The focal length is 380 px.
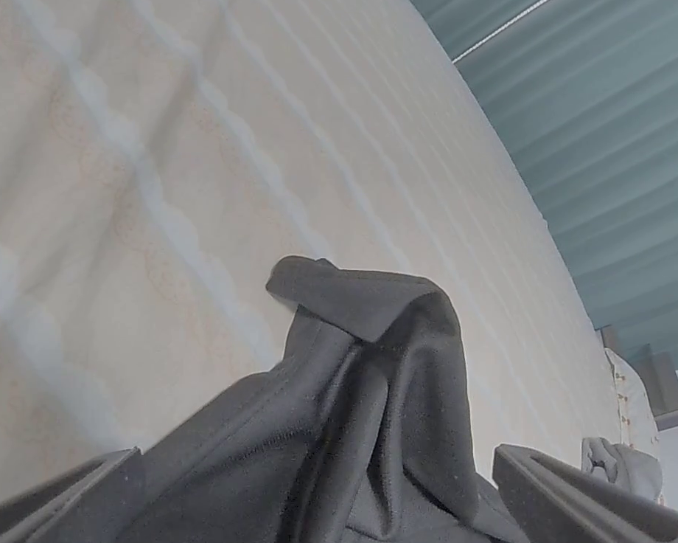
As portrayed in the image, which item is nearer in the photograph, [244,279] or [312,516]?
[312,516]

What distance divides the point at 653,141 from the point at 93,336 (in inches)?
64.74

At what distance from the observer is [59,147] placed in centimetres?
12.8

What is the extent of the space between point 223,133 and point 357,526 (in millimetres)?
217

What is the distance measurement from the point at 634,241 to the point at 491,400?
142.6 centimetres

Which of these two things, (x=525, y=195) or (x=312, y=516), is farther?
(x=525, y=195)

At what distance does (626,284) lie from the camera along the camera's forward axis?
138.5cm

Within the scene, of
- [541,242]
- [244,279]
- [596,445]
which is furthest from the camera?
[541,242]

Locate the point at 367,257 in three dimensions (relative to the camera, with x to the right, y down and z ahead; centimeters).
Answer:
(2.0, -1.0, 26.3)

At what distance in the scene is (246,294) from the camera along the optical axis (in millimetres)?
176

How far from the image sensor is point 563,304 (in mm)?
835

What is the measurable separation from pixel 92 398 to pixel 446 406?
0.171 m

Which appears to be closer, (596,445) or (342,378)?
(342,378)

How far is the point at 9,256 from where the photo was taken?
0.103 metres

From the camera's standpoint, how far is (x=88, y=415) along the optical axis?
107 mm

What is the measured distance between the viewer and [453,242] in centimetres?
40.1

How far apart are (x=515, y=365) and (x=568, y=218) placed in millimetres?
1230

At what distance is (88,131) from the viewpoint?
0.140 m

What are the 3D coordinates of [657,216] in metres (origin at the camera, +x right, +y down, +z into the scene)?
(1.227, -0.208, 1.212)

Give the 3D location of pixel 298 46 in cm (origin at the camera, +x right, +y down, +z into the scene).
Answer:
(-3.5, -20.4, 31.5)

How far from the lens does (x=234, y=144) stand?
0.676ft

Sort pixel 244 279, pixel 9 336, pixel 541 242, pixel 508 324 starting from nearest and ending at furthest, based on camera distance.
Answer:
pixel 9 336, pixel 244 279, pixel 508 324, pixel 541 242

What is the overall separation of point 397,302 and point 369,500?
101 millimetres
